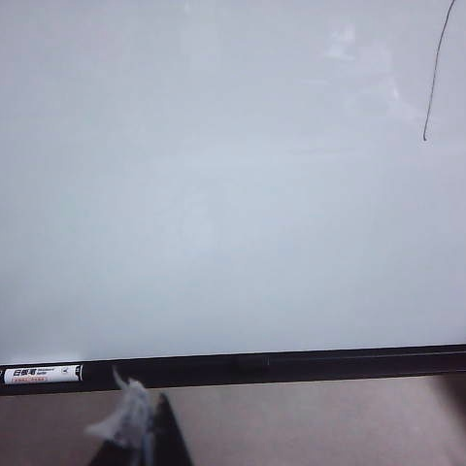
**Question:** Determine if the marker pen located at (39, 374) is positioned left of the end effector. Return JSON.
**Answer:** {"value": true}

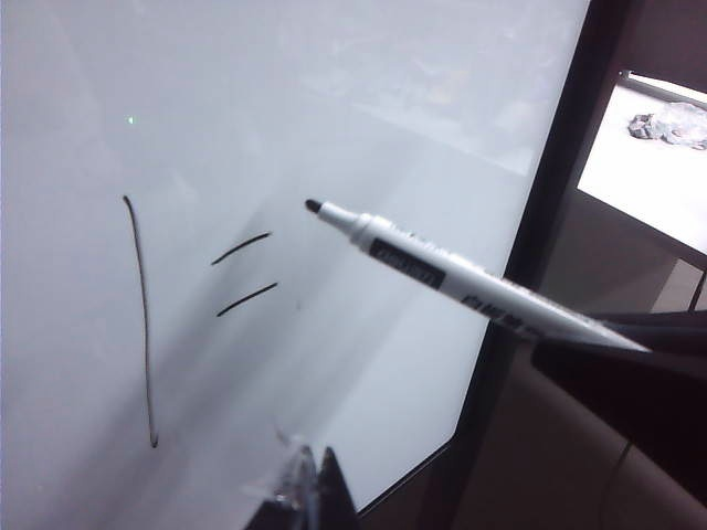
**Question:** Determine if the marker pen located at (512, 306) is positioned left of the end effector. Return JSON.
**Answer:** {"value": false}

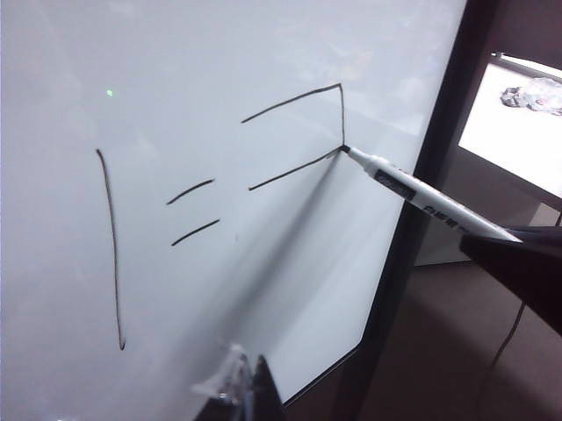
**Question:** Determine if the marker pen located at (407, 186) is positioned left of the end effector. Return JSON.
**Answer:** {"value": false}

